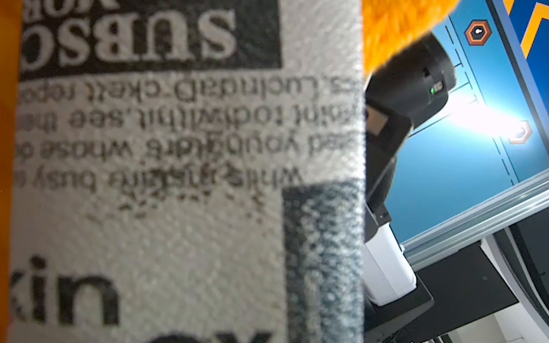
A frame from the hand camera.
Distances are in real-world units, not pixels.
distance between the point at (501,143) and the point at (468,317): 37.7 cm
distance camera to the point at (244,14): 5.8 cm
more distant of the point at (501,172) / the point at (468,317): the point at (468,317)
distance camera to the point at (473,145): 82.3 cm
the point at (446,260) camera distance: 99.2 cm
the point at (414,182) depth: 83.0 cm
the point at (244,14) → the point at (473,145) length: 84.9 cm
the point at (501,143) depth: 82.9 cm
